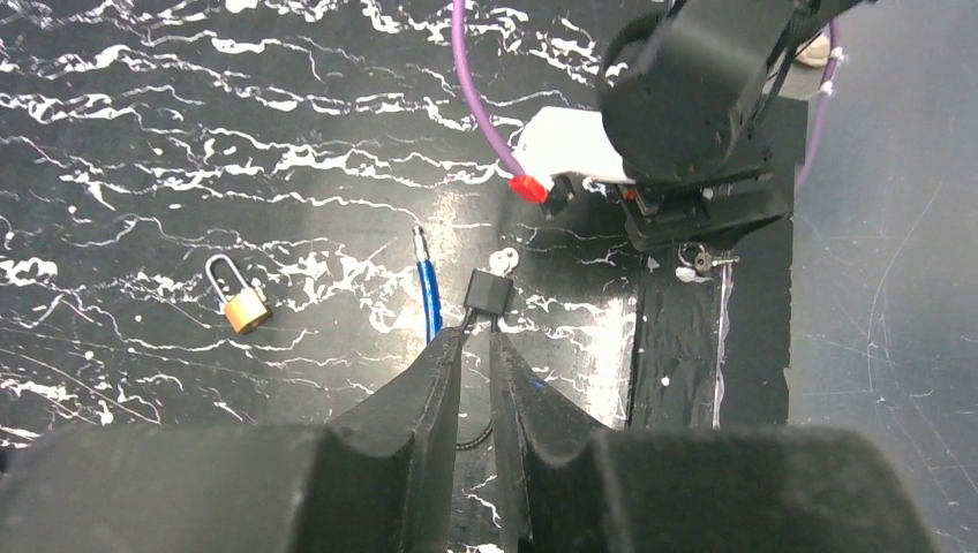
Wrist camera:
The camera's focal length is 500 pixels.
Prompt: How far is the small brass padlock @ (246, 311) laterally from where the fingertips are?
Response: 18.9cm to the left

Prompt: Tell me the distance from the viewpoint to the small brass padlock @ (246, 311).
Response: Around 40.6cm

